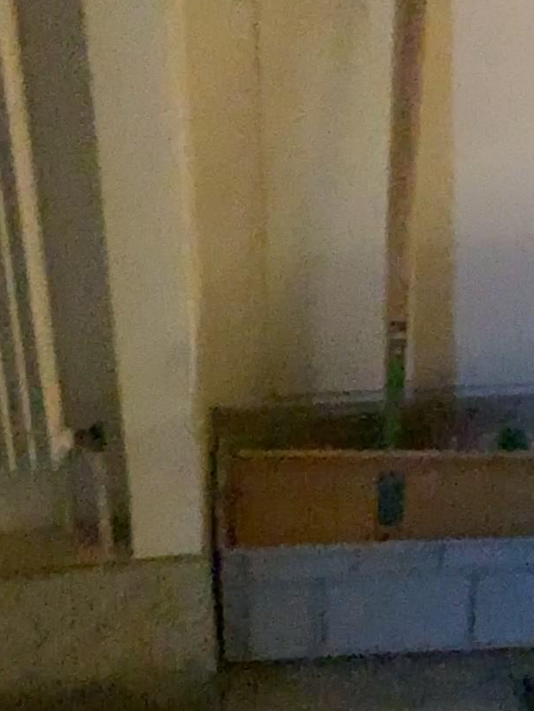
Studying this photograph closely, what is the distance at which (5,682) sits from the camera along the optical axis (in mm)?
2213

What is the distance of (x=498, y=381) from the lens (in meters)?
2.56

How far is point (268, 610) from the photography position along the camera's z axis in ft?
7.59

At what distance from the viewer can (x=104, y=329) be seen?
6.67 feet

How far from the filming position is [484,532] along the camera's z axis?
2.29m

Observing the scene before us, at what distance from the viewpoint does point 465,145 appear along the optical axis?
2.38 meters

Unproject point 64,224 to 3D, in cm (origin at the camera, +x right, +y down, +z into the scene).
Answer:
(-28, -18, 196)

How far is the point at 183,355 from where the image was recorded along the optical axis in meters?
2.25

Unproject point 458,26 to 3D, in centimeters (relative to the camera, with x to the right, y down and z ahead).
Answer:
(31, -54, 228)

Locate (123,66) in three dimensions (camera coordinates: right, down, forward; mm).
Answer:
(-184, -374, 1826)

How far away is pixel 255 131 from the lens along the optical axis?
2383 millimetres

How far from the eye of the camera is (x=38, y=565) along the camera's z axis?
2.18 metres
